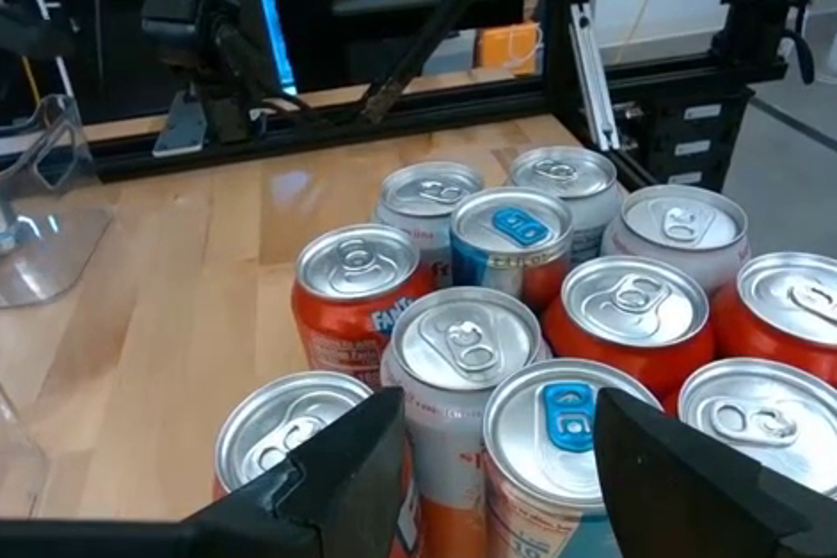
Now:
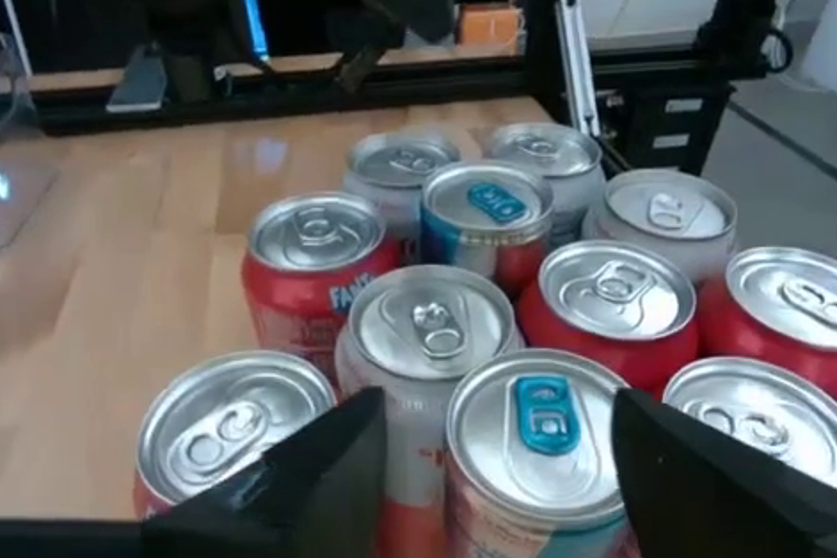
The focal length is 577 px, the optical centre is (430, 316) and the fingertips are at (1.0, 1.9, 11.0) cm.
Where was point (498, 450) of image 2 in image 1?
[530, 450]
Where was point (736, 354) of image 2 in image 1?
[749, 355]
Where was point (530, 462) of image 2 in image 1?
[559, 459]
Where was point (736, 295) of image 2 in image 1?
[747, 301]
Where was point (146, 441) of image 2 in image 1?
[223, 455]
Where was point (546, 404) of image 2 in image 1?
[571, 407]
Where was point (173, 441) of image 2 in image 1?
[246, 454]
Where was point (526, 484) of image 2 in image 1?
[556, 478]
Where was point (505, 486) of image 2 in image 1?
[538, 480]
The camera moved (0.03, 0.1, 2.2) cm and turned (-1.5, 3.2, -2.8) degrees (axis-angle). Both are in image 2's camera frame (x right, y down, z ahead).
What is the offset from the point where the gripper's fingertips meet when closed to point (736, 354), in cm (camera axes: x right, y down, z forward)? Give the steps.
Same point in image 1: (749, 355)
Lens distortion: small
Without the rotation = (749, 355) rotated by (1.5, -3.2, 2.8) degrees = (706, 353)
Disparity in x = 706 - 736 = -30 px
Pixels from centre = 706 - 430 = 276 px
Depth = (focal length · move right - pixels from centre · move ahead) / disparity = (577 · 0.03 - 276 · 2.2) / (-30) = (17.31 - 607.2) / (-30) = -589.89 / (-30) = 19.7 cm
Right of the camera ≈ 10.6 cm
Down from the camera ≈ 1.3 cm
From the fingertips = (right, down, depth) - fingertips = (10.6, 1.3, 19.7) - (1.0, 1.9, 11.0) = (9.6, -0.6, 8.7) cm
Would closing now pinch that exact spot? no
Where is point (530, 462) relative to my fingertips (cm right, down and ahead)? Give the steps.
Same point in image 1: (559, 459)
Lens distortion: small, but the point shifts too little to triangulate reliably
Estimated depth ≈ 13.8 cm
Right of the camera = (x - centre x) · depth / focal length = (530 - 430) · 13.8 / 577 = 2.4 cm
Down from the camera = (y - centre y) · depth / focal length = (462 - 316) · 13.8 / 577 = 3.5 cm
From the fingertips = (right, down, depth) - fingertips = (2.4, 3.5, 13.8) - (1.0, 1.9, 11.0) = (1.4, 1.6, 2.8) cm
Would closing now pinch that exact spot? no
